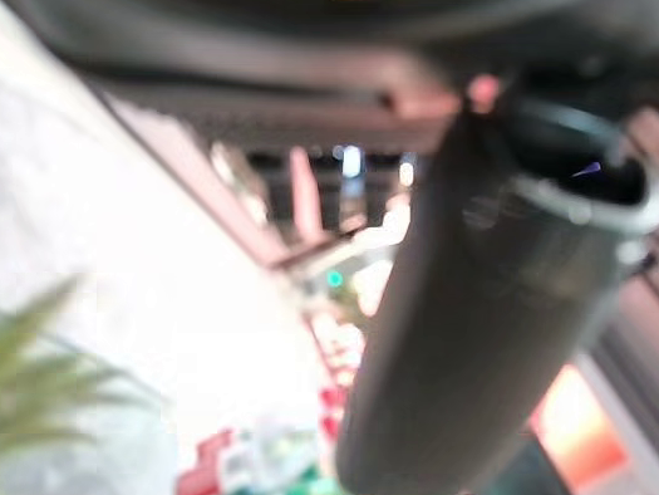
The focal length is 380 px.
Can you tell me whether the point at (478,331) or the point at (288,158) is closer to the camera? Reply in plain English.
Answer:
The point at (478,331) is the nearer one.
